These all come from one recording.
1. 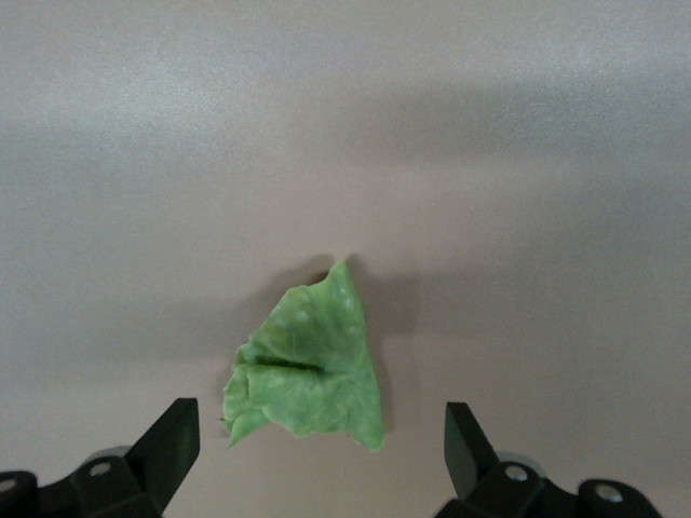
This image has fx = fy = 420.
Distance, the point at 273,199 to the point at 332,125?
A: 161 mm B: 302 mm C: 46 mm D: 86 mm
C: 46 mm
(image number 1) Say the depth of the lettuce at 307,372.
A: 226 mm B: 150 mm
A: 226 mm
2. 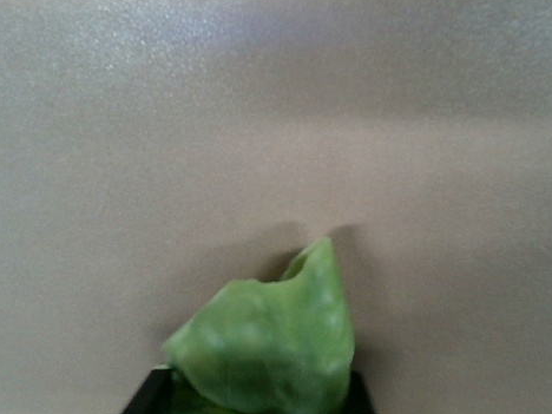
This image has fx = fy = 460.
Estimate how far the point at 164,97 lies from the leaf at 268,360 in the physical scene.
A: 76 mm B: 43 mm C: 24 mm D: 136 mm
A: 76 mm
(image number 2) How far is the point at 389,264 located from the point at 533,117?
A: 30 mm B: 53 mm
B: 53 mm
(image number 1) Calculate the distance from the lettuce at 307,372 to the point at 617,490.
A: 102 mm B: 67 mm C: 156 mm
C: 156 mm
